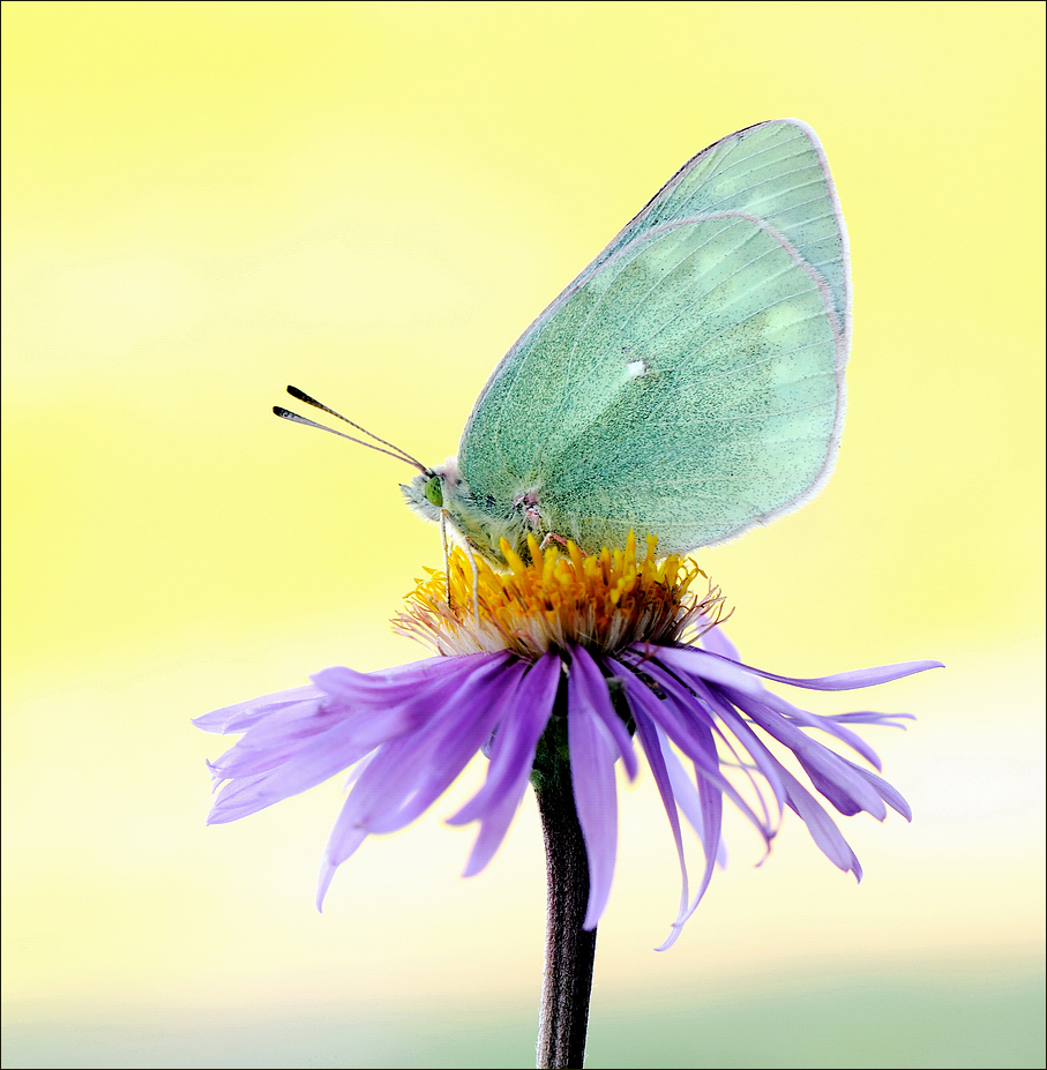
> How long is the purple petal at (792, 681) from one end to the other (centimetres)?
1.4cm
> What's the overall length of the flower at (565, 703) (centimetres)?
3.2cm
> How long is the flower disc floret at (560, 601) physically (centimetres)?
1.6cm
